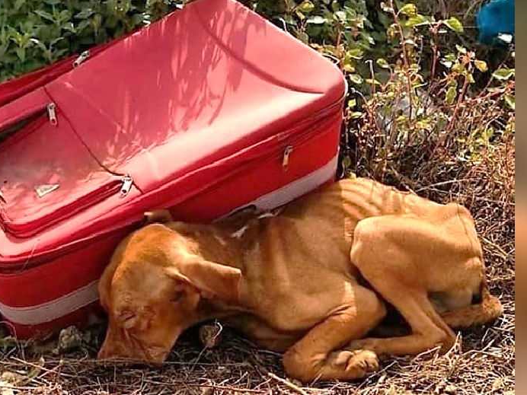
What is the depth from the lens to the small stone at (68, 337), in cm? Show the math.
Edges: (58, 338), (83, 338)
Physical size parallel to the image plane ~ 8.4 cm
Size in pixels = 83 - 58 = 25 px
Focal length ~ 1000 px
Depth = focal length * physical size / size in pixels = 1000 * 8.4 / 25 = 336.0 cm
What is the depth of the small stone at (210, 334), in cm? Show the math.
Edges: (211, 322), (210, 348)
Physical size parallel to the image plane ~ 8.7 cm
Size in pixels = sqrt((211 - 210)**2 + (348 - 322)**2) = 26 px
Depth = focal length * physical size / size in pixels = 1000 * 8.7 / 26 = 334.6 cm
